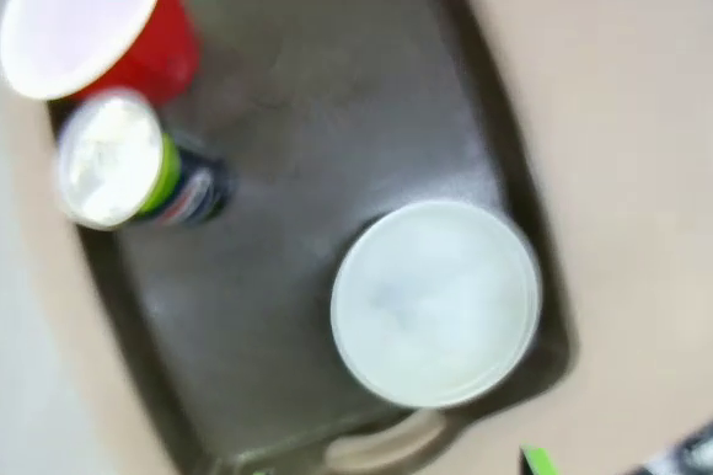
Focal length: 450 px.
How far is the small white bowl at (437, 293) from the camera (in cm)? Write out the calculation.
Actual size ≈ 13.6 cm
Edge pixels: (435, 201), (435, 406)
Size in pixels = 406 - 201 = 205 px
Distance from the camera = focal length × actual size / size in pixels = 450 × 13.6 / 205 = 29.9 cm
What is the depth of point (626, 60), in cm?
29.8
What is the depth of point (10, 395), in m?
0.270
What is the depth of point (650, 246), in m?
0.331
